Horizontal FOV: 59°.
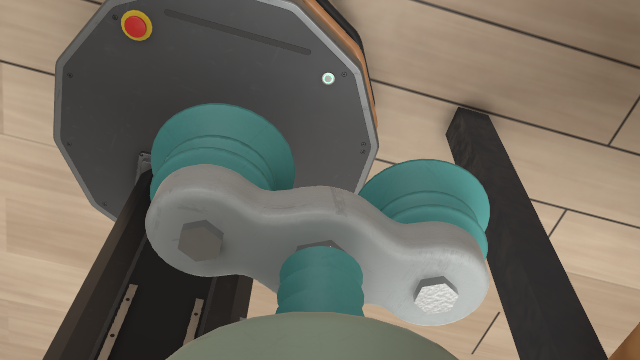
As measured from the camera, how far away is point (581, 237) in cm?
140.1

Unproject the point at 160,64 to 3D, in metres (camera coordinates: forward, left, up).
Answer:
(0.909, 0.255, 0.184)

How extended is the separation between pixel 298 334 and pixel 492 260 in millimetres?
872

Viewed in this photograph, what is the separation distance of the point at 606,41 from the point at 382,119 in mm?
468

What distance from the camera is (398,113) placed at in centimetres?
122.8

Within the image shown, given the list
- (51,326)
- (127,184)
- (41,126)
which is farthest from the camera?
(51,326)

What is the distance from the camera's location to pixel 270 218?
107 mm

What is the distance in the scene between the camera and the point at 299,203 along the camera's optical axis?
109 millimetres

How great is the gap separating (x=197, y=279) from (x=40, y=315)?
1.034 meters

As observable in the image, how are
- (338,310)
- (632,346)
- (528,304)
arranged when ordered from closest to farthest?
(338,310) < (632,346) < (528,304)

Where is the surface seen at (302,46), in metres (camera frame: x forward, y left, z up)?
(0.887, 0.027, 0.208)

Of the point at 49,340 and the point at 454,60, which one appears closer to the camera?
the point at 454,60

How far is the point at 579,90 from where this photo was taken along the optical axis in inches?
46.80

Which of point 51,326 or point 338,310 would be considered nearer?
point 338,310

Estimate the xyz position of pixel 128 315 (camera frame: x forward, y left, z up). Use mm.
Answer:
(719, 242, -171)

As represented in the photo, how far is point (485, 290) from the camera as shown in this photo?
0.116 meters

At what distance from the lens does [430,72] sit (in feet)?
3.855

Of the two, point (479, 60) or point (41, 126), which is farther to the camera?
point (41, 126)

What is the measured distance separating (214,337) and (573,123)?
4.260 feet

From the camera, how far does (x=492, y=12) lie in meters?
1.105

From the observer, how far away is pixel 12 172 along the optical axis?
4.387ft

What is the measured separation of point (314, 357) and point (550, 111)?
1.266 meters

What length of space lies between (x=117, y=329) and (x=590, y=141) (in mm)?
1046
